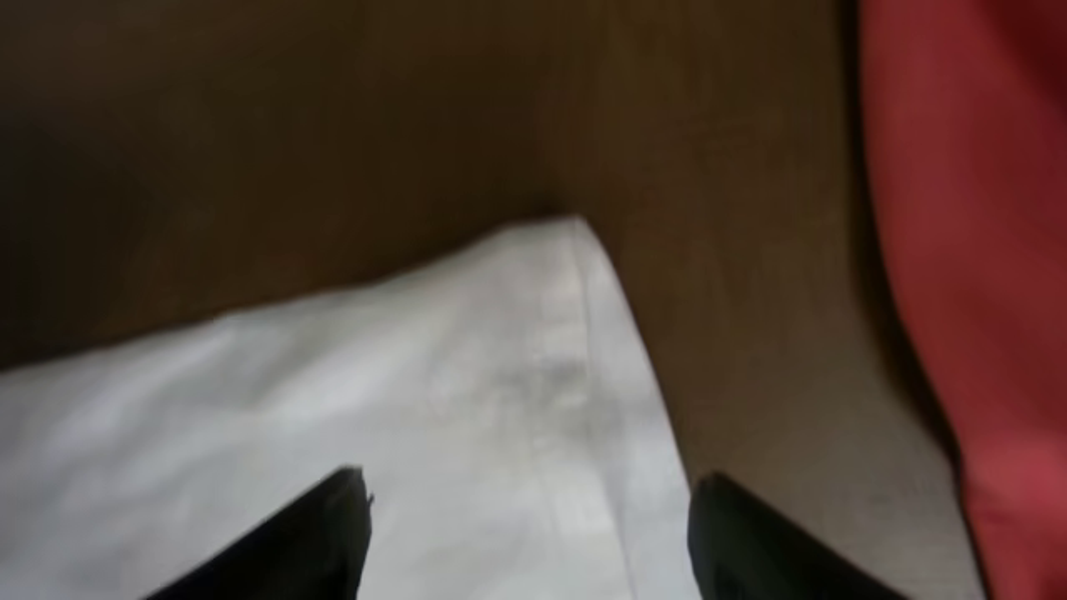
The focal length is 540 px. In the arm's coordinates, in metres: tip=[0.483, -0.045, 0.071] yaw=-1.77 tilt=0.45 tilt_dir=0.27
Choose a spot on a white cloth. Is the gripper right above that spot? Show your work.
White cloth: pixel (457, 377)
Spot straight below the gripper: (582, 403)
Gap right in the picture ≈ -0.042 m
Gap up in the picture ≈ 0.006 m
Picture right, in the arm's axes = (cos(yaw), sin(yaw)) = (cos(-1.77), sin(-1.77)) = (-0.198, -0.980)
Picture up, in the arm's axes = (-sin(yaw), cos(yaw)) = (0.980, -0.198)
Move = gap right * picture right + gap up * picture up = -0.042 * (-0.198, -0.980) + 0.006 * (0.980, -0.198) = (0.014, 0.040) m
New position = tip + move = (0.483, -0.045) + (0.014, 0.040) = (0.497, -0.005) m
Length of the move = sqrt(0.014^2 + 0.040^2) = 0.042 m
Lined up (within 0.02 m)? 0.042 >= 0.02, so no
